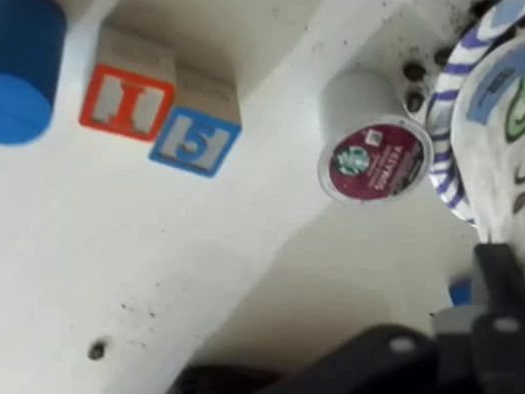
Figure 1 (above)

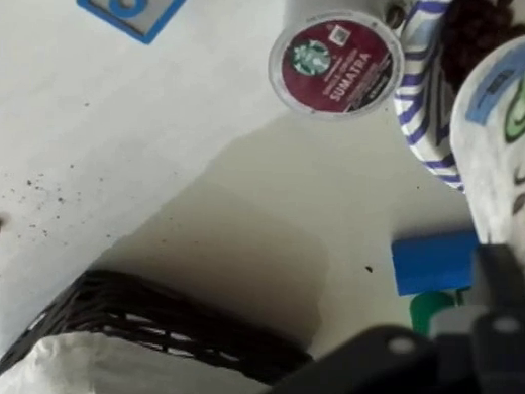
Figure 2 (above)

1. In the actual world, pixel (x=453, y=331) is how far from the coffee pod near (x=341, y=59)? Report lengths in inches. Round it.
6
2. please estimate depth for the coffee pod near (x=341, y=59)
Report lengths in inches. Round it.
10
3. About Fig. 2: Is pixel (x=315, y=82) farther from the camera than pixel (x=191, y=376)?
Nope.
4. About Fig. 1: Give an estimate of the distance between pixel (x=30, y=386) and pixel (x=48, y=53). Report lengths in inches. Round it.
10
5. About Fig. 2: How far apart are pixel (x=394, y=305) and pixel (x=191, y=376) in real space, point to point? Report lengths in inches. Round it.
5
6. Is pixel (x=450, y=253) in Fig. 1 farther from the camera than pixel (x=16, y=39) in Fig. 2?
Yep.
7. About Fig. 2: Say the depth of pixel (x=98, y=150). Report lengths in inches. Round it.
14
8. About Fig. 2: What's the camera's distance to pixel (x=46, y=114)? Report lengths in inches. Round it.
13
